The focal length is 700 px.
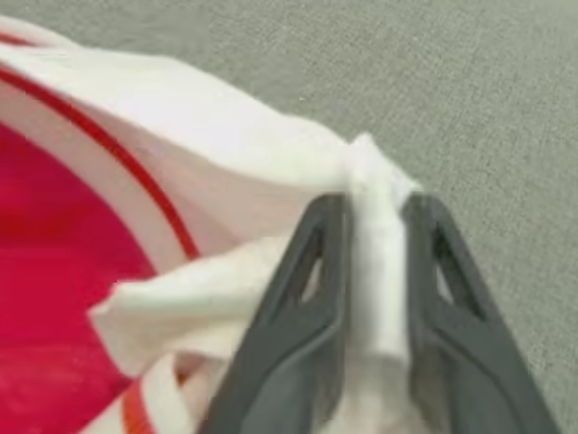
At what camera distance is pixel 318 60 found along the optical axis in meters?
0.29

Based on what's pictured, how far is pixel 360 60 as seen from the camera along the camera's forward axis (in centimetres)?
29.0

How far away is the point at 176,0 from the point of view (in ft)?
0.97

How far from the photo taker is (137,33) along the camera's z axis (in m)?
0.28

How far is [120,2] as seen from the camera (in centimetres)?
28.8
